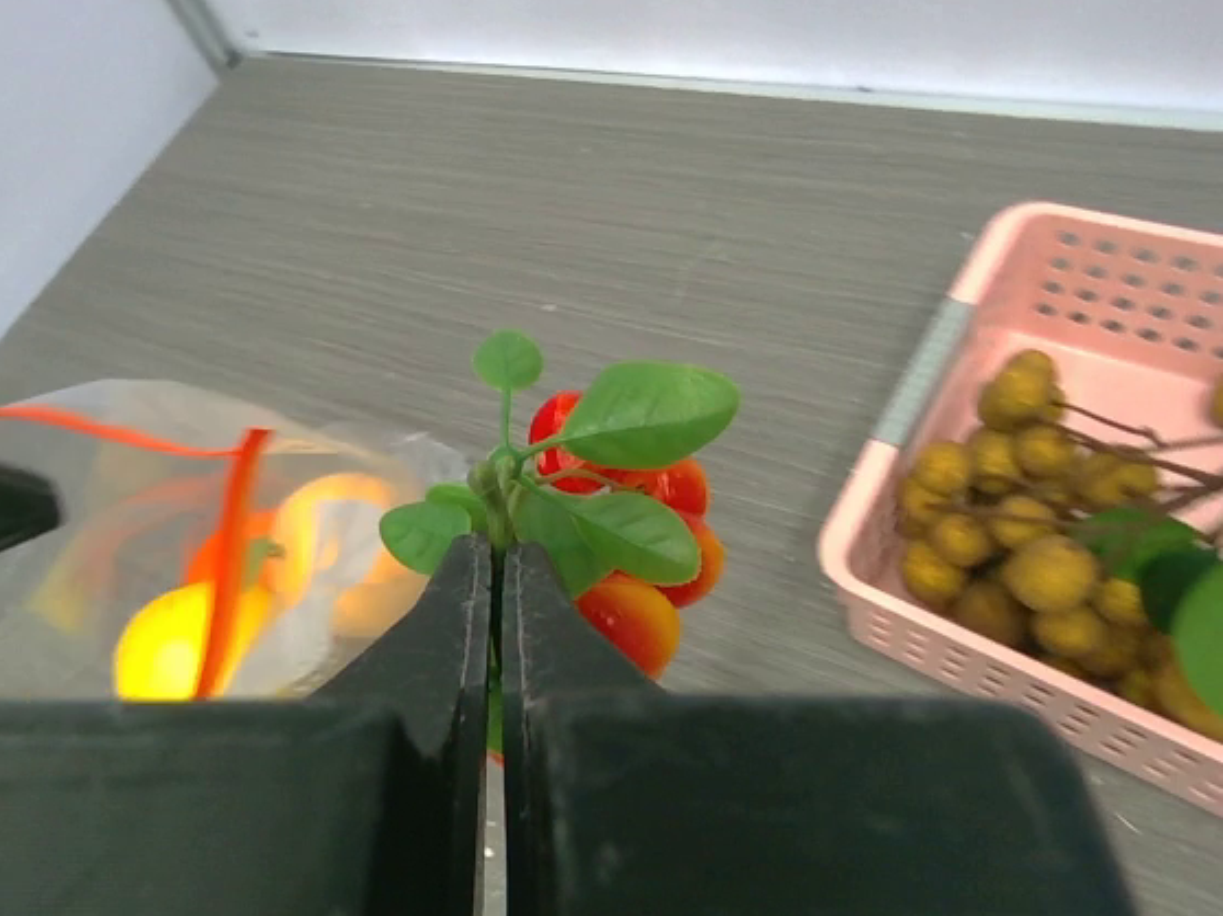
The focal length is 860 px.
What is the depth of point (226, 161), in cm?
75.8
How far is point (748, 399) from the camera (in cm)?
47.4
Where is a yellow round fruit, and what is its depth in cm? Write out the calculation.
Location: (1050, 573)
Opposite edges: (1026, 605), (1075, 543)
Span in pixels = √((1075 − 1026)² + (605 − 543)²) = 79 px
True span ≈ 2.6 cm
Distance from the camera = focal length × true span ÷ span in pixels = 860 × 2.6 ÷ 79 = 28.3 cm
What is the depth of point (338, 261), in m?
0.640
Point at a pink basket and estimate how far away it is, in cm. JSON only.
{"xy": [1118, 294], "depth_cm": 39.1}
